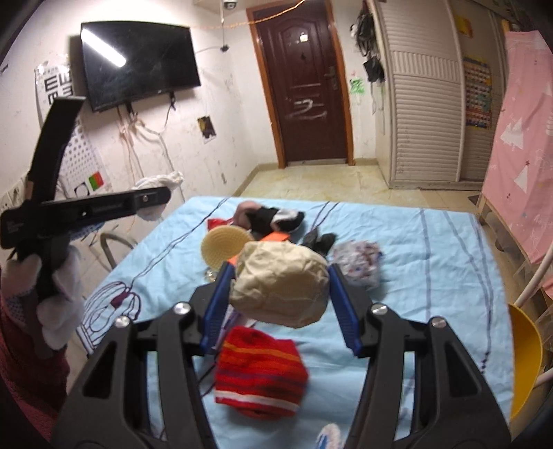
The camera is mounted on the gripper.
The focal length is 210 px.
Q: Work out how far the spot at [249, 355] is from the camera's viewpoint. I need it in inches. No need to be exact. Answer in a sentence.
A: Seen from the camera, the spot at [249, 355] lies at a depth of 6 inches.
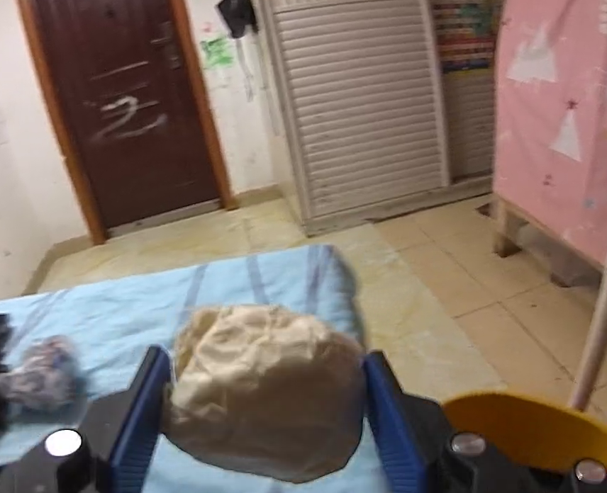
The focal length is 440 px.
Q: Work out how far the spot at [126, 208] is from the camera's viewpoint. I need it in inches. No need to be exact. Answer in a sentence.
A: Seen from the camera, the spot at [126, 208] lies at a depth of 97 inches.
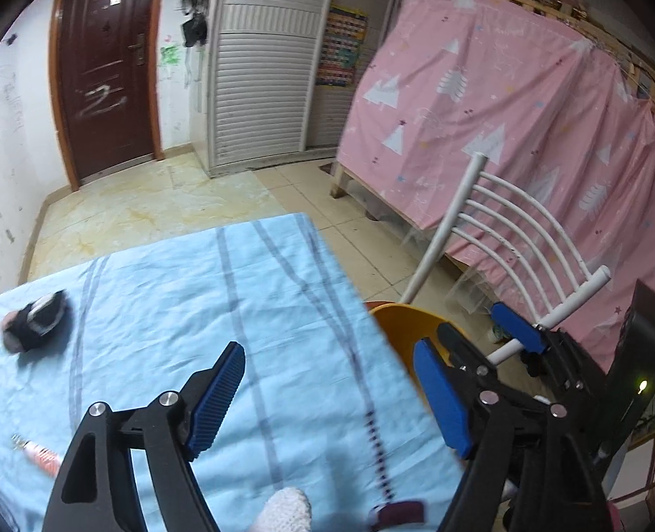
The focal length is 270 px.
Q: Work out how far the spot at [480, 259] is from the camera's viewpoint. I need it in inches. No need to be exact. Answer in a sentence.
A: Seen from the camera, the spot at [480, 259] lies at a depth of 41 inches.
